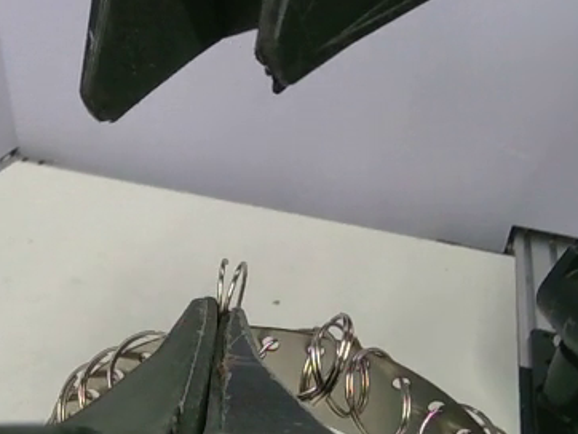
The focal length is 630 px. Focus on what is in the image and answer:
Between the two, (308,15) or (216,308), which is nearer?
(216,308)

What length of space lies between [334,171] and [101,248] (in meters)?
0.317

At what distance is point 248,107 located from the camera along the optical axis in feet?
2.720

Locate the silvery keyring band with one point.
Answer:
[399, 398]

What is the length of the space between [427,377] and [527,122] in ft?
1.117

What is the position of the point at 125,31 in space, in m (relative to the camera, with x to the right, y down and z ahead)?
(-0.053, -0.060, 0.202)

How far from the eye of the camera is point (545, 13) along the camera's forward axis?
0.689m

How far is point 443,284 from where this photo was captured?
27.67 inches

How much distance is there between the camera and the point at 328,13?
6.72 inches

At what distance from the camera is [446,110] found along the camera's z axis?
2.506 ft

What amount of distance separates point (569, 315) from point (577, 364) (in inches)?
1.90

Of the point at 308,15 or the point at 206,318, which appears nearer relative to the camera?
the point at 206,318

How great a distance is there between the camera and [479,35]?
2.347ft

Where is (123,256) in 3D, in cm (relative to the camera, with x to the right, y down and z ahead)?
(-18.9, 4.5, 70.6)

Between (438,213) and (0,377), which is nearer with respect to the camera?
(0,377)

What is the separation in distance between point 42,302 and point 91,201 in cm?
22.0

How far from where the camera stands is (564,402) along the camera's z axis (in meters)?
0.525

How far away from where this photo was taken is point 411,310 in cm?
65.8
